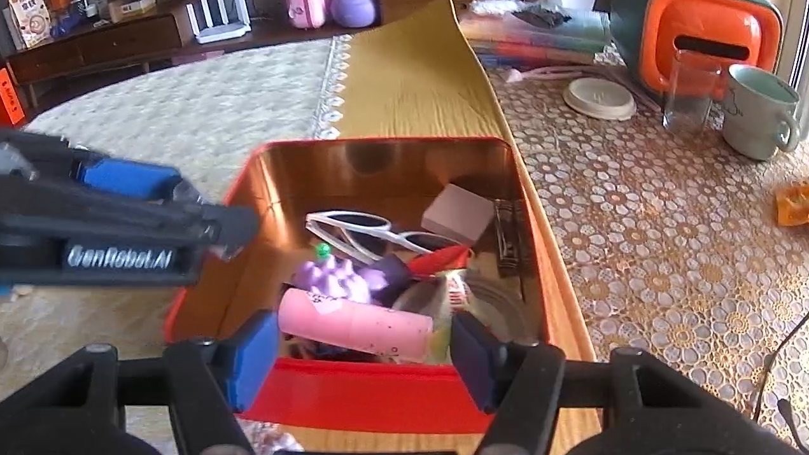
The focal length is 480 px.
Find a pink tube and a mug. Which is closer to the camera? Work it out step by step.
Pink tube: at (370, 328), depth: about 13.7 cm
Mug: at (759, 104), depth: about 32.4 cm
Depths: 13.7 < 32.4
Closer to the camera: pink tube
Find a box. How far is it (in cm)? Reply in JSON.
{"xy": [392, 179], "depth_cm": 34.7}
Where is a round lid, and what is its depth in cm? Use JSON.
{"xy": [600, 98], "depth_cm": 45.7}
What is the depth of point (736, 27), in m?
0.363
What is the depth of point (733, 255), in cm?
27.9
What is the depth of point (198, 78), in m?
0.637
